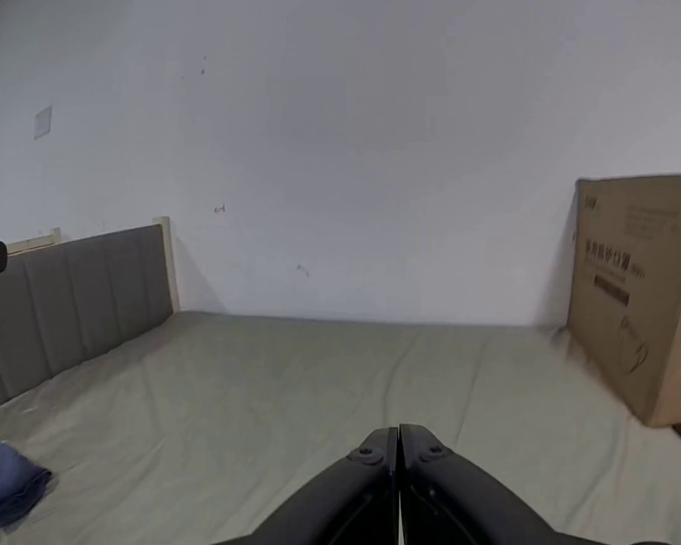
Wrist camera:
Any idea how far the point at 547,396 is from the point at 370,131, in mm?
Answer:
Approx. 919 mm
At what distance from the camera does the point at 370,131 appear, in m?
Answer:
Approx. 1.085 m
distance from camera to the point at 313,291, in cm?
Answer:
Approx. 125.4 cm
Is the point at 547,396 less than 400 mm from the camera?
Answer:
No
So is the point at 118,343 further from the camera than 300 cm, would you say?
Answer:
No
